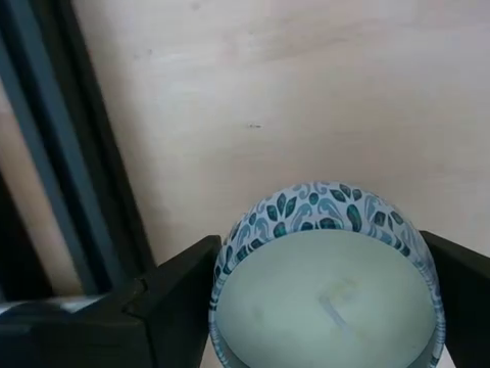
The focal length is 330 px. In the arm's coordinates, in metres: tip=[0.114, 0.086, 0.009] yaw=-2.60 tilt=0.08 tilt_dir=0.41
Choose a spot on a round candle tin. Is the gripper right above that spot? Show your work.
Round candle tin: at (324, 281)
Going straight down, the gripper lands at: (313, 245)
Offset right in the image ≈ 0.003 m
Offset up in the image ≈ 0.007 m (measured parallel to the ground, though from here the point appears below the landing spot)
Image right, in the arm's axes = (cos(yaw), sin(yaw)) = (cos(-2.60), sin(-2.60)) = (-0.857, -0.516)
Image up, in the arm's axes = (-sin(yaw), cos(yaw)) = (0.516, -0.857)
Move = offset right × image right + offset up × image up = 0.003 × (-0.857, -0.516) + 0.007 × (0.516, -0.857) = (0.001, -0.008) m
Target = tip + move = (0.114, 0.086) + (0.001, -0.008) = (0.115, 0.078) m
Distance to move = √(0.001² + (-0.008)²) = 0.008 m
Lined up (within 0.02 m)? 0.008 < 0.02, so yes
